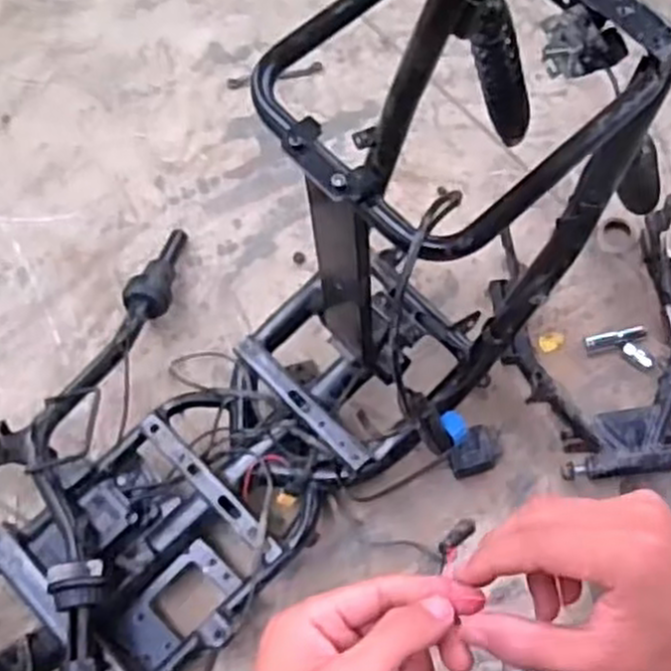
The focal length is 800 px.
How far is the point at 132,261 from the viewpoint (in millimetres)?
1083

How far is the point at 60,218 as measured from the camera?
3.733 ft

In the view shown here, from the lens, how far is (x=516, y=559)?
0.33 m

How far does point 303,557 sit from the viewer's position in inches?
33.70

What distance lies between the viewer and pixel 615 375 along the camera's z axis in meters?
0.92

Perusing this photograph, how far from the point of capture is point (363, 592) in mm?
352

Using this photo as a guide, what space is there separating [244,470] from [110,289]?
0.34m

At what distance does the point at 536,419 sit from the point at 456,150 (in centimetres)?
42.5

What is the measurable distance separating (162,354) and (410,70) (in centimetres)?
46.4

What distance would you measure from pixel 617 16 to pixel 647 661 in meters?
0.47

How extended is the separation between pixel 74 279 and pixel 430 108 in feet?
1.74

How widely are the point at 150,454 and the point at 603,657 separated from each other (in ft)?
2.17

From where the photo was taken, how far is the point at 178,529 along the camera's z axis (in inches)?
34.15

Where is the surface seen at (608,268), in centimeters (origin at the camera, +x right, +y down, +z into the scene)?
(35.5, -8.5, 98.4)

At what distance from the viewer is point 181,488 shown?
35.10 inches

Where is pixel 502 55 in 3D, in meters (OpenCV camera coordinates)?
(0.174, -0.284, 0.802)

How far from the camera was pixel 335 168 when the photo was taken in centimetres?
55.1

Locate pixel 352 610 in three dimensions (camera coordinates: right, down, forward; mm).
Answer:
(10, 120, 348)
